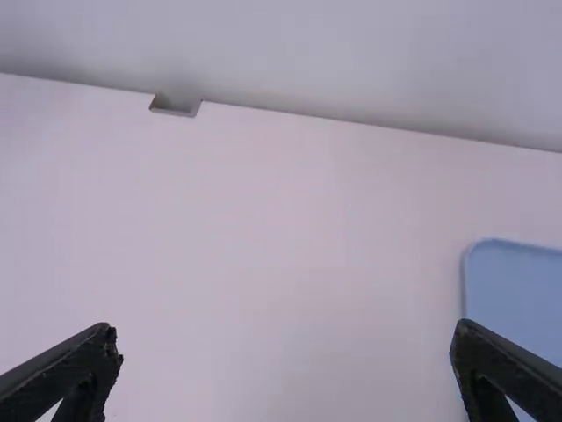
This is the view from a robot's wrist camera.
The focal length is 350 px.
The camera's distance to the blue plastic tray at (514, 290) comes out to 33 cm.
